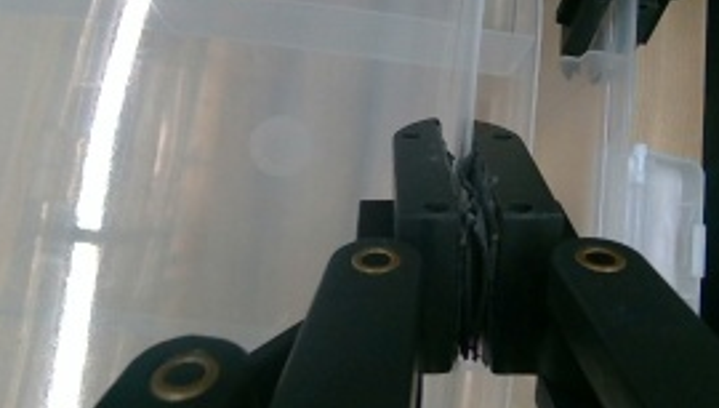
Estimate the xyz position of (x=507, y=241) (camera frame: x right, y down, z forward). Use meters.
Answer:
(0.022, 0.005, 0.083)

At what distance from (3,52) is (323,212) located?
0.459 feet

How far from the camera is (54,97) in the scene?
0.765ft

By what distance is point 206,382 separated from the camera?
2.47 inches

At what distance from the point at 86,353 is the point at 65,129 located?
0.085 metres

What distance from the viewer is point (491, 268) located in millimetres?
87

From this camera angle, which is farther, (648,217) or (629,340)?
(648,217)

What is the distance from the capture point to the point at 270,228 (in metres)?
0.229

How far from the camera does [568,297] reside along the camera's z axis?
70mm

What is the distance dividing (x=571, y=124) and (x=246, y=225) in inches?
6.49

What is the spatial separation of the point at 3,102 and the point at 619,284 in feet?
0.788

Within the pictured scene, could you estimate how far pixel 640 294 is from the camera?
68mm

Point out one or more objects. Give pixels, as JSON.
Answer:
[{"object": "thin clear wall", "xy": [483, 20]}]

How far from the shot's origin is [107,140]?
0.757ft

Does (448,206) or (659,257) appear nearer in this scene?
(448,206)

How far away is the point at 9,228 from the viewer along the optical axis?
22.9 centimetres

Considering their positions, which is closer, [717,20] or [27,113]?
[27,113]

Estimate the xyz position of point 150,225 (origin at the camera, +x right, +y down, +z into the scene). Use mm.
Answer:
(-79, 8, 229)
